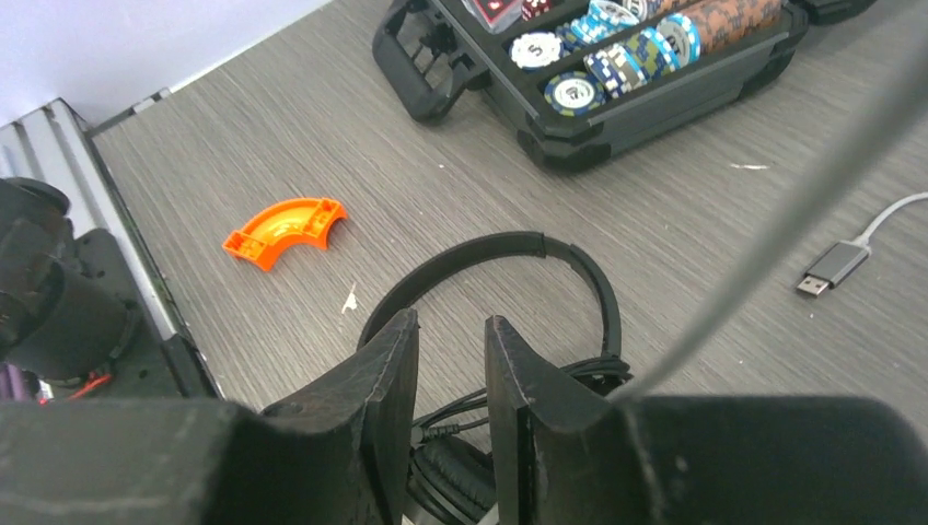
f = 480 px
A puck slides from the USB plug at column 845, row 256 horizontally toward the right border of the image. Will it go over the image's central vertical line? Answer in JSON.
Answer:
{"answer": "no"}
If the USB plug at column 845, row 256 were pulled directly toward the black headphones at column 452, row 483, would it move to the right or left in the image? Answer in JSON.
Answer:
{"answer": "left"}
